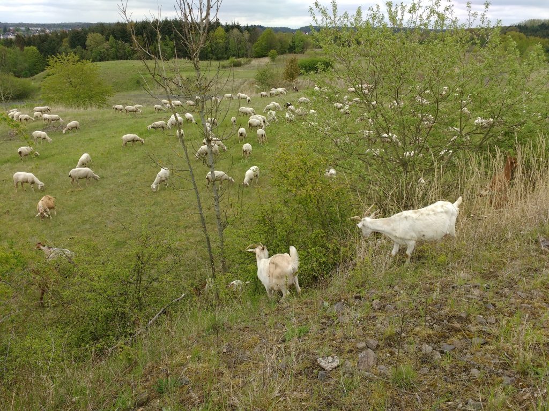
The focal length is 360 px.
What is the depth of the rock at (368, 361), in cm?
362.3
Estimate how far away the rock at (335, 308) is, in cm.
484.0
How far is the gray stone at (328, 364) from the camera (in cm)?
369.1
